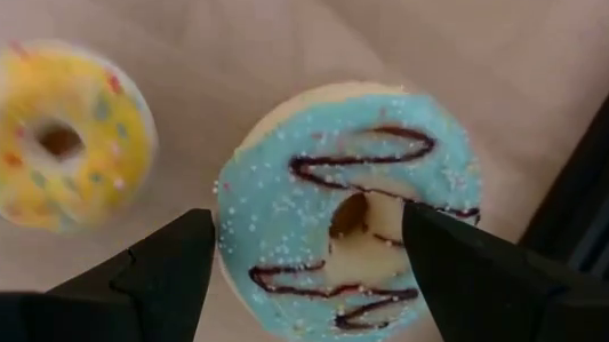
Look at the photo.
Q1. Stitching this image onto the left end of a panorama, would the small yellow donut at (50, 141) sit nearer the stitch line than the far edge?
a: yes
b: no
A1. b

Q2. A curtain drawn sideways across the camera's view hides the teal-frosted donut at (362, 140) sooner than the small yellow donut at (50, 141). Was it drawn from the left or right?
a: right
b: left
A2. a

